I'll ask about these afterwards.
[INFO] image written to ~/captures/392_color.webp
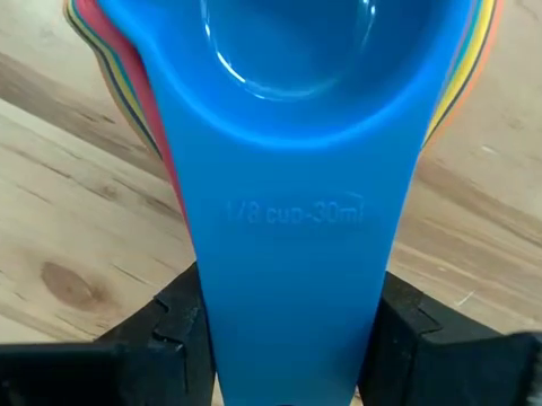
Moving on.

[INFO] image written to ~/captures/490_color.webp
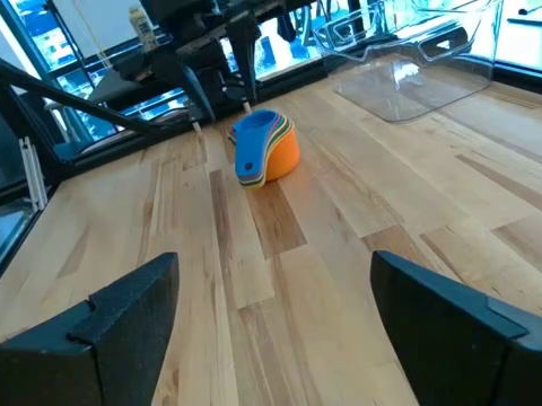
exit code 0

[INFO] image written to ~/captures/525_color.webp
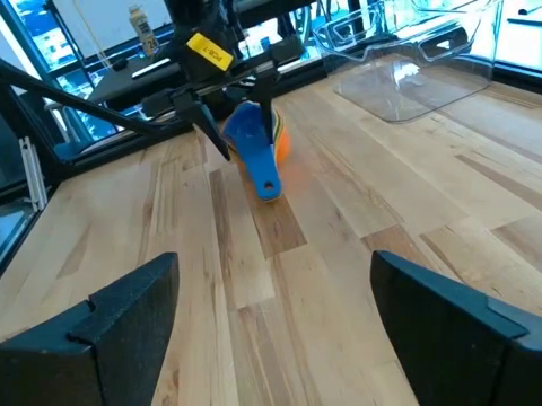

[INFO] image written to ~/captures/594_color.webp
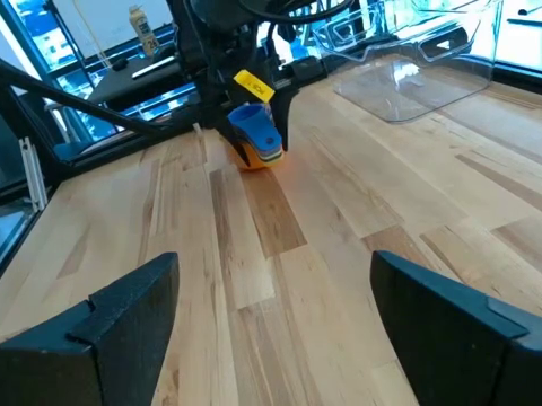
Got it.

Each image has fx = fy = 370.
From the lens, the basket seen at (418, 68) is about 47 cm away.
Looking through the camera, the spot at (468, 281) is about 27 cm away.
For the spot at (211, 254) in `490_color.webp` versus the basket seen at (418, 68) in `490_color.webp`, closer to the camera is the spot at (211, 254) in `490_color.webp`.
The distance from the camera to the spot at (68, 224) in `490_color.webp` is 55 cm.
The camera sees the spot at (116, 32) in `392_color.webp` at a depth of 6 cm.
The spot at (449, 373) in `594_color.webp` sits 7 cm from the camera.
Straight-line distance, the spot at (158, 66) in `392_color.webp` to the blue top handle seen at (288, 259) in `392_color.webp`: 4 cm.
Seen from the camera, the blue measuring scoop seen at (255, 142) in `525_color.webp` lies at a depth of 41 cm.
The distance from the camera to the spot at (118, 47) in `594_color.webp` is 322 cm.
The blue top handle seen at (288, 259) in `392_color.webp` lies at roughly 7 cm from the camera.
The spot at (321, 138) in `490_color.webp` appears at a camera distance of 53 cm.
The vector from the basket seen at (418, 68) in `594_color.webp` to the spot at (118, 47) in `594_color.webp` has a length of 341 cm.
